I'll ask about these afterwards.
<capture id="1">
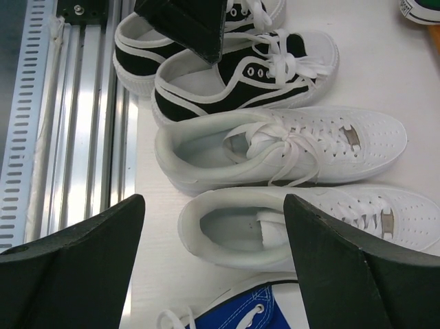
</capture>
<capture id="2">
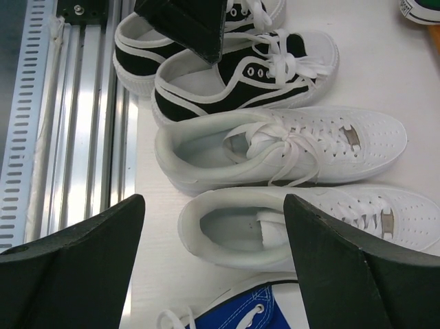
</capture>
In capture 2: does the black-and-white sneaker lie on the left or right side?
left
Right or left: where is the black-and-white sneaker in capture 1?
left
